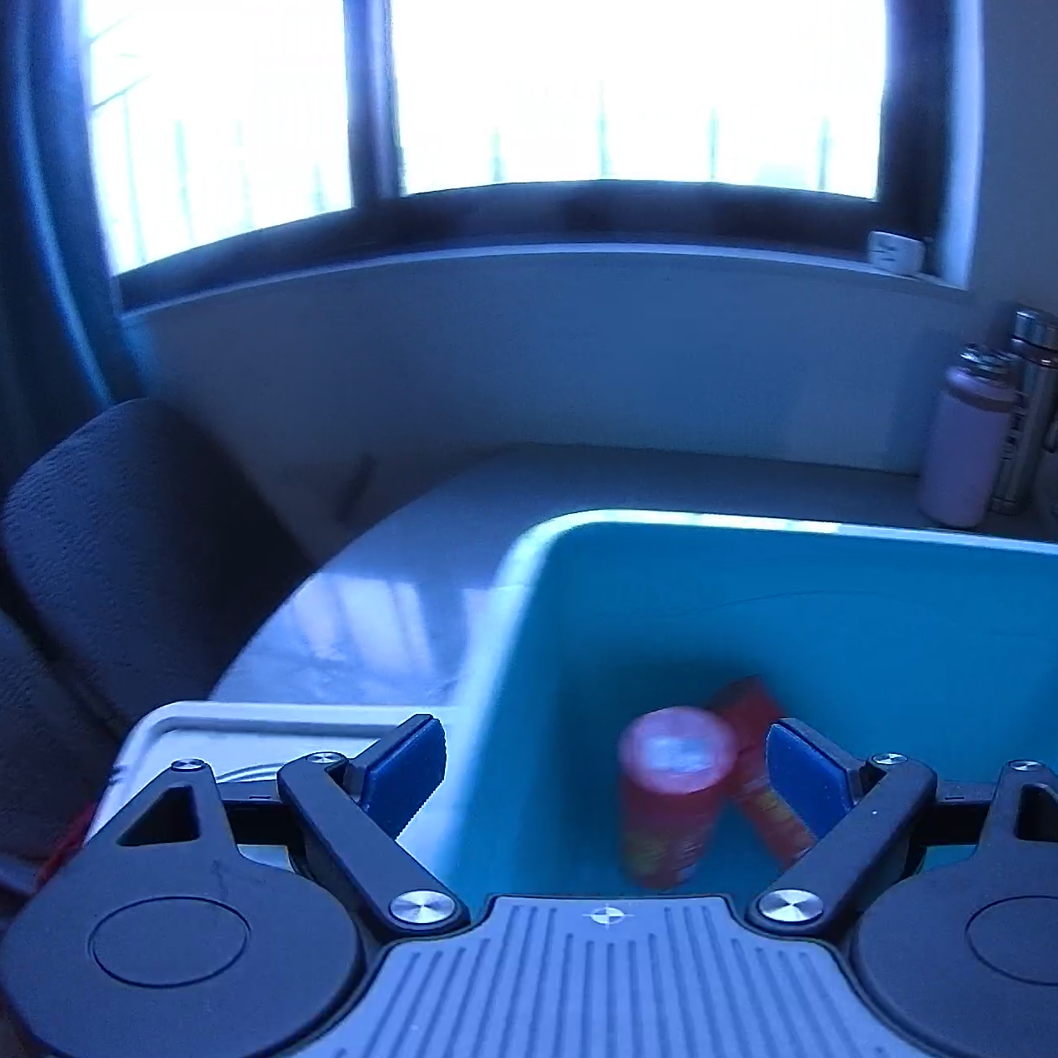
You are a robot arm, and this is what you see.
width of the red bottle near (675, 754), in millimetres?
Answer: about 48 millimetres
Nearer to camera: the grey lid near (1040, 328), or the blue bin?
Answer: the blue bin
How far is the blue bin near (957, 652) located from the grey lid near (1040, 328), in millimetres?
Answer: about 454 millimetres
